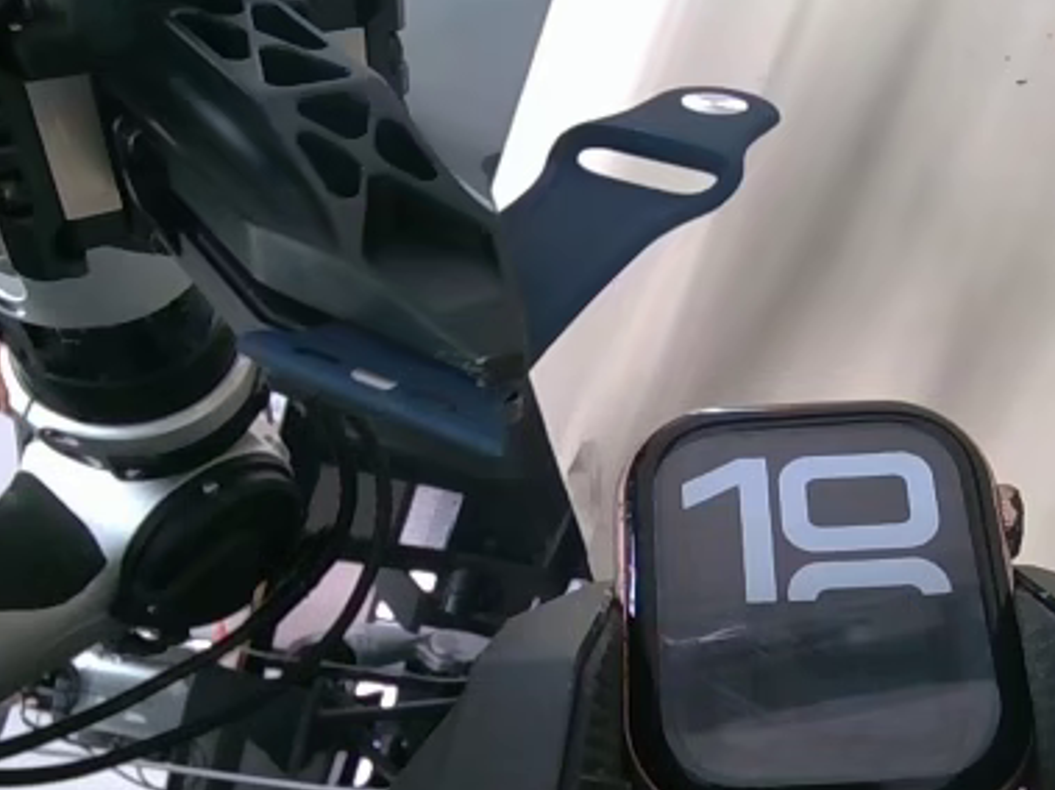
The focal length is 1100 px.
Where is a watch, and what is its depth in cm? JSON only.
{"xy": [819, 613], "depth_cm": 9.4}
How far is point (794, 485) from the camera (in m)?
0.100
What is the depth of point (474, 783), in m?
0.068
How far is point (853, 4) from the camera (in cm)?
28.3
